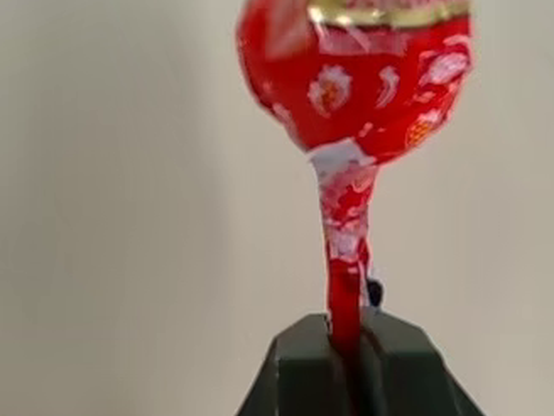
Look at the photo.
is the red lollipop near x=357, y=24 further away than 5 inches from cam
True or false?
false
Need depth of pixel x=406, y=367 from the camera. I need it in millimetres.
Roughly 73 millimetres.
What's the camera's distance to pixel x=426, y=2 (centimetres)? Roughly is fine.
9 centimetres.
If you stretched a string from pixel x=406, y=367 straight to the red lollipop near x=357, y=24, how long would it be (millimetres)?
roughly 42 millimetres
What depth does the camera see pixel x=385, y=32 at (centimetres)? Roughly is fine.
Roughly 8 centimetres from the viewpoint.
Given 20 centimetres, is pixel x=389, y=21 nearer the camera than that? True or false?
true
